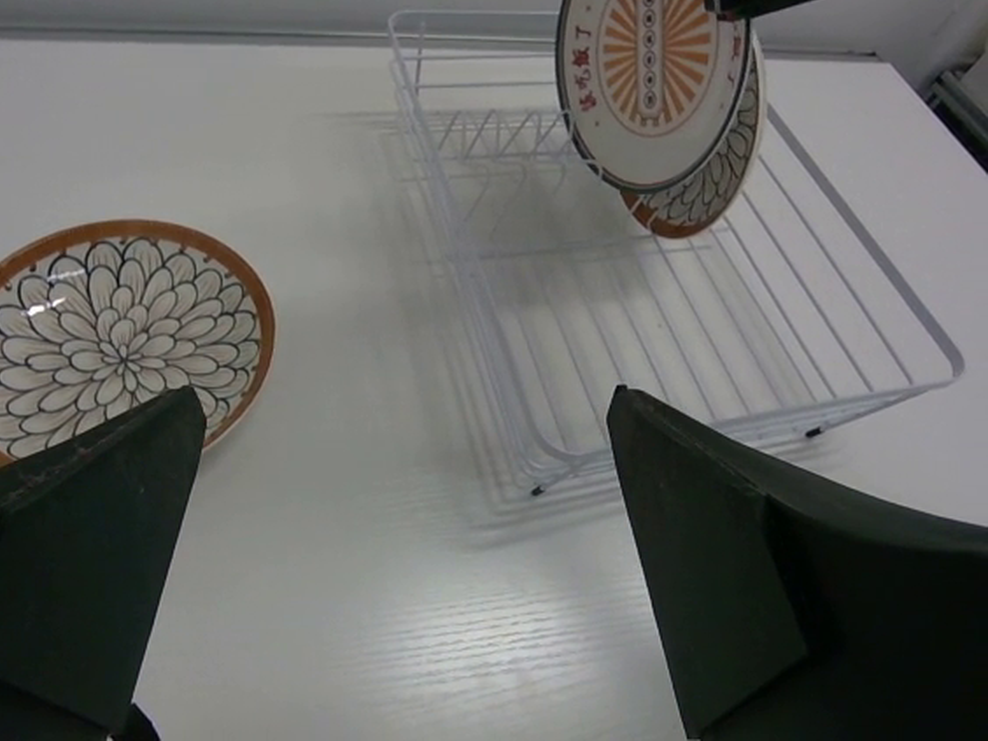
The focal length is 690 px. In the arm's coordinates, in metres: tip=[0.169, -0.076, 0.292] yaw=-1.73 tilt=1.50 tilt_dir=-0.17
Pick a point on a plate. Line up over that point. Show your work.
Plate: pixel (105, 316)
Where the gripper would land: (333, 657)
Offset right in the image ≈ -0.176 m
Offset up in the image ≈ 0.213 m
Image right, in the arm's axes = (cos(yaw), sin(yaw)) = (cos(-1.73), sin(-1.73)) = (-0.159, -0.987)
Image up, in the arm's axes = (-sin(yaw), cos(yaw)) = (0.987, -0.159)
Move = offset right * image right + offset up * image up = -0.176 * (-0.159, -0.987) + 0.213 * (0.987, -0.159) = (0.238, 0.140) m
Target = tip + move = (0.169, -0.076) + (0.238, 0.140) = (0.407, 0.064) m
Distance to move = sqrt(0.238^2 + 0.140^2) = 0.276 m
Lined up to begin with (within 0.02 m)? 0.276 >= 0.02, so no
